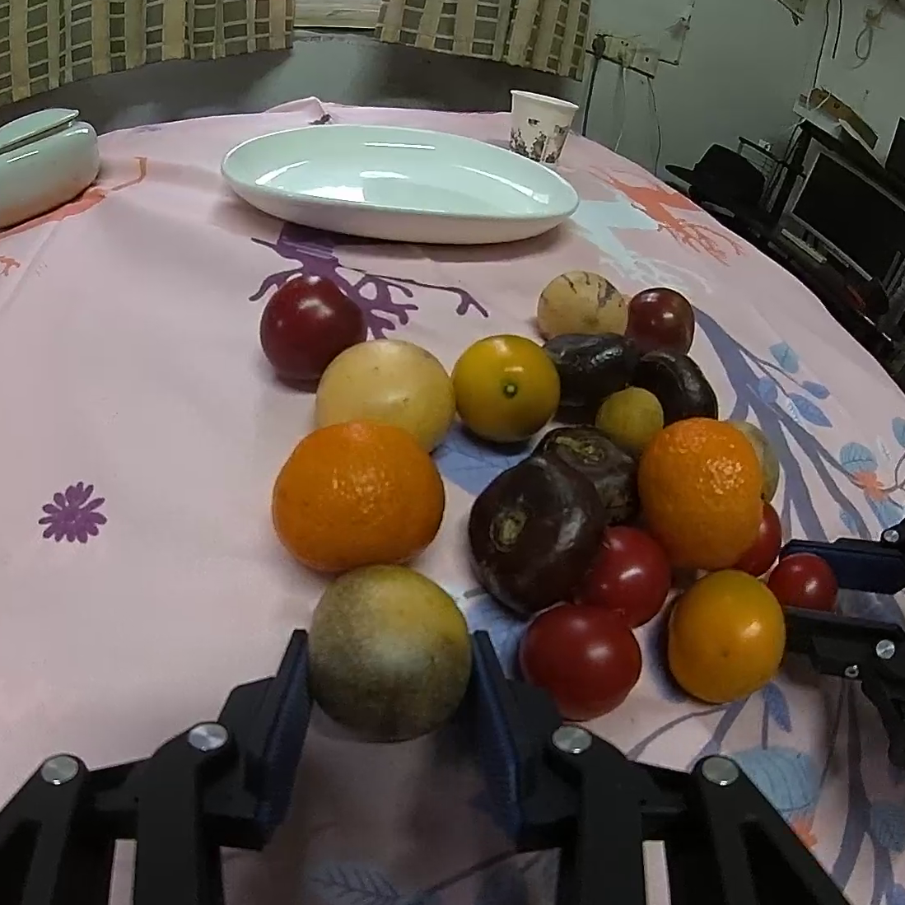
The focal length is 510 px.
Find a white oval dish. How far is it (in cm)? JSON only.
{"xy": [380, 182], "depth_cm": 33.3}
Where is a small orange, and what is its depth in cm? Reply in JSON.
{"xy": [357, 494], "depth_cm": 11.8}
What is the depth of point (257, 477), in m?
0.162
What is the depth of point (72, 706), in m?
0.110
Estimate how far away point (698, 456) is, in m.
0.122
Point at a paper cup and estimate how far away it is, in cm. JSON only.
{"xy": [541, 118], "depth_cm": 37.4}
